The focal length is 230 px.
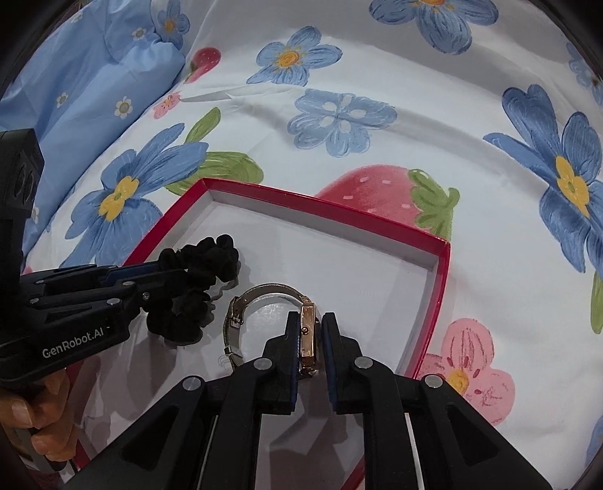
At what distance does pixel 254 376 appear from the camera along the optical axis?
6.8 centimetres

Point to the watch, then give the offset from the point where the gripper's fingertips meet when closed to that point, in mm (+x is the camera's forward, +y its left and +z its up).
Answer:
[307, 335], offset (-23, 0, 0)

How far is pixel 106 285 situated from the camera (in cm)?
11.1

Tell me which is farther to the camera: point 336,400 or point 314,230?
point 314,230

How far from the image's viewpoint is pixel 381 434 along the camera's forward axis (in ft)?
0.143

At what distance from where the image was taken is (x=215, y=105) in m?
0.272

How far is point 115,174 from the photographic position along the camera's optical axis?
0.865ft

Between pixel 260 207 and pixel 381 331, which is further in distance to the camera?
pixel 260 207

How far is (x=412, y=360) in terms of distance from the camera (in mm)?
95

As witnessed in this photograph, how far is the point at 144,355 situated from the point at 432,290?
0.199 metres

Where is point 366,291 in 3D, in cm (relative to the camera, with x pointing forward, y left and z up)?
(13.5, -3.6, -1.9)

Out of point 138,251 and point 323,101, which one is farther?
point 323,101

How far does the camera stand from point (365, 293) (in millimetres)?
135

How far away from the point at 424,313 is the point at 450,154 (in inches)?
5.75

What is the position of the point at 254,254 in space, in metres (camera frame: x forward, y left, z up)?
(0.160, 0.036, 0.003)

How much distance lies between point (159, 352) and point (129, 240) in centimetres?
12.6

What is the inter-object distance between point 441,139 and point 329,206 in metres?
0.134

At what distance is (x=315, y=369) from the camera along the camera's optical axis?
10.9cm
